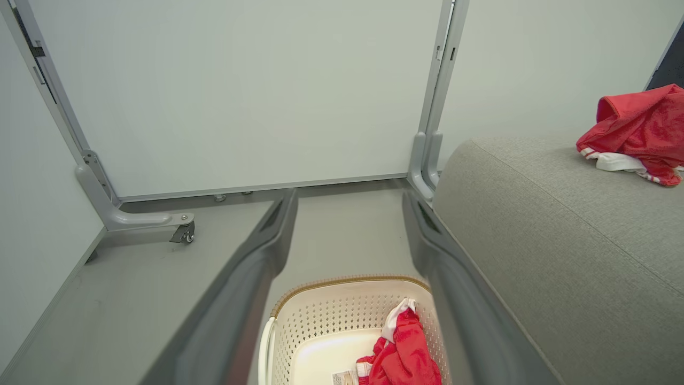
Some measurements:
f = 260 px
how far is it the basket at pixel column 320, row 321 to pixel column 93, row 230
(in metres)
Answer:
0.593 m
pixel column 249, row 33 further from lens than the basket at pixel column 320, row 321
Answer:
yes
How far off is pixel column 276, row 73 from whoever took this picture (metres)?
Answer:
0.689 m
